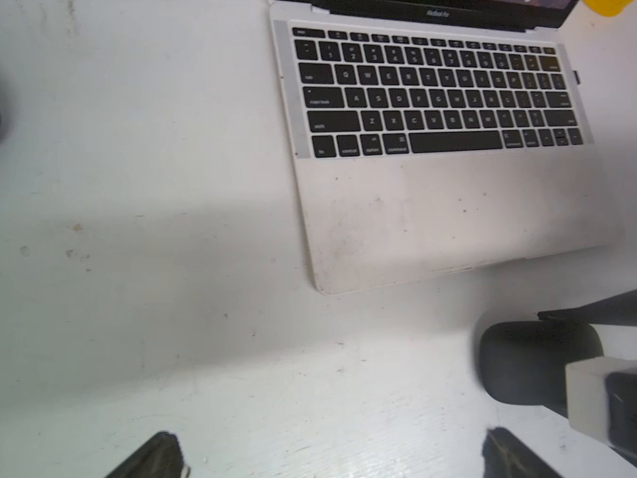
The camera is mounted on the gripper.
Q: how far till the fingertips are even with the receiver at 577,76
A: 0.311 m from the fingertips.
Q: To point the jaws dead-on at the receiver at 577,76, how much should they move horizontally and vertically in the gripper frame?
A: You'd move 0.252 m right and 0.102 m up.
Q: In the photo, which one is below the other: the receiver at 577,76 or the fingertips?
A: The fingertips appear below the receiver at 577,76 in the photo.
